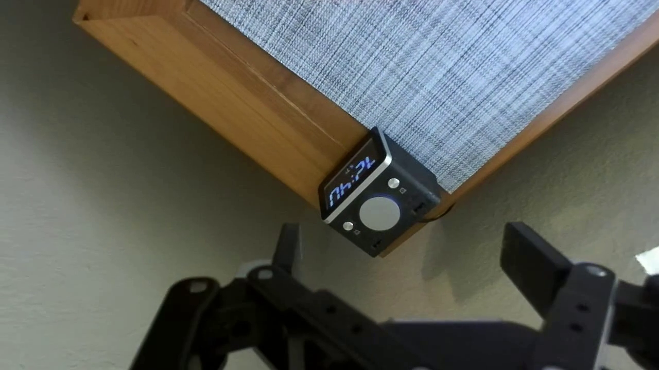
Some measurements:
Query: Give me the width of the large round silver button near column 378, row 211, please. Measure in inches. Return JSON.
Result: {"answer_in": 1.5}
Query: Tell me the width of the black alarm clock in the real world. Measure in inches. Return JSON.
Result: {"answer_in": 3.9}
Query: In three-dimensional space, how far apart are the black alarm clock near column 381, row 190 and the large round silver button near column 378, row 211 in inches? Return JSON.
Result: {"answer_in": 0.8}
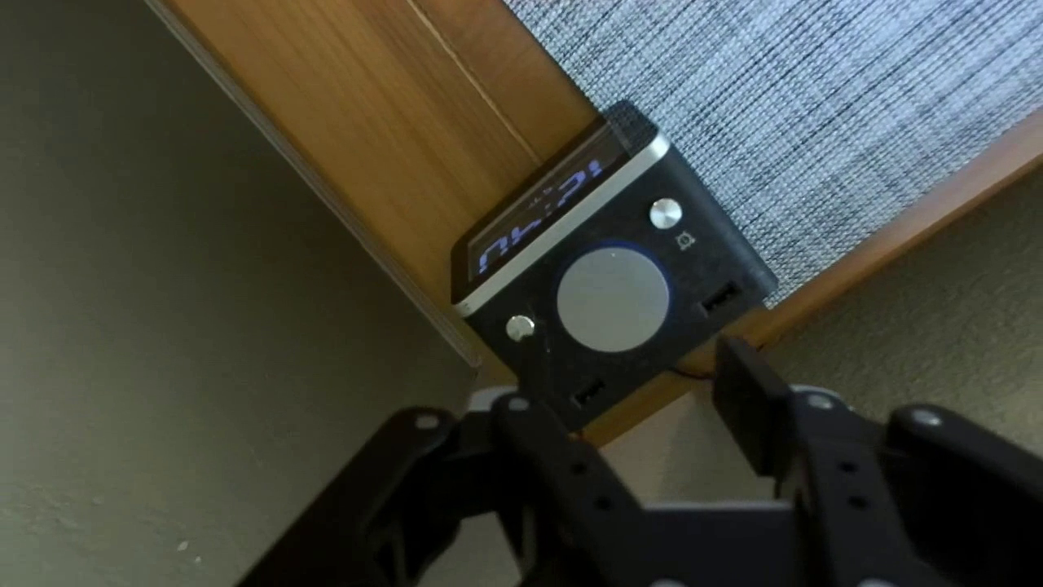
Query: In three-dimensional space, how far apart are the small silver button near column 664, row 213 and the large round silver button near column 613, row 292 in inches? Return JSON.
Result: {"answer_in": 1.3}
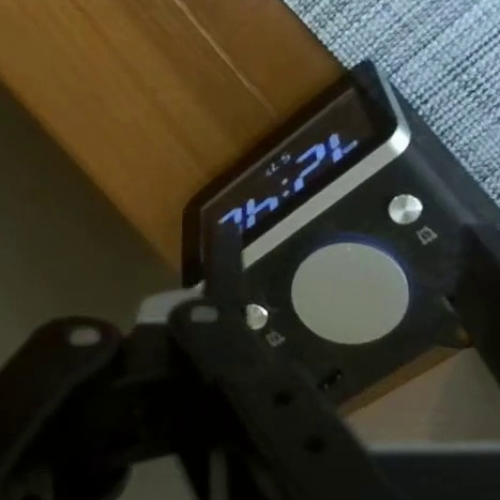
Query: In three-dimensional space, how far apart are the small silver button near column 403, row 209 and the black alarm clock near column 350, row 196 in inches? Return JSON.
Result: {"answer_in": 0.7}
